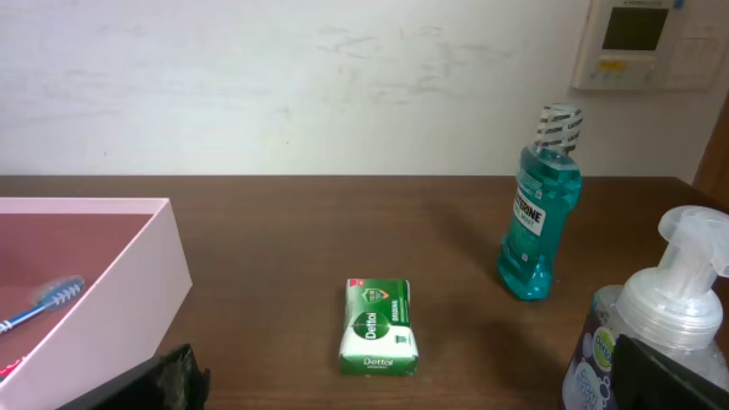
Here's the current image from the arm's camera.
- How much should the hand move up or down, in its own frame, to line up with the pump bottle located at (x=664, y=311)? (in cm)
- down: 4.9 centimeters
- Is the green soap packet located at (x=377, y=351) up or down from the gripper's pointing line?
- down
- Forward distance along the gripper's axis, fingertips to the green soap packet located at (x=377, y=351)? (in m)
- approx. 0.148 meters
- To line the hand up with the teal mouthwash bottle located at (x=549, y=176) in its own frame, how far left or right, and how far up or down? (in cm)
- right: 13.0 centimeters and down: 3.2 centimeters
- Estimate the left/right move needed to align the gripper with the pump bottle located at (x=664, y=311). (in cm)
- right: 13.4 centimeters
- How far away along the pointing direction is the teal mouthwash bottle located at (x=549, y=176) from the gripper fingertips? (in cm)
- approx. 24.3 centimeters
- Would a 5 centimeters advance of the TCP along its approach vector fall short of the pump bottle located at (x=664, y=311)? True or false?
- true
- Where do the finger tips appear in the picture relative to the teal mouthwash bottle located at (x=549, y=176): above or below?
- below
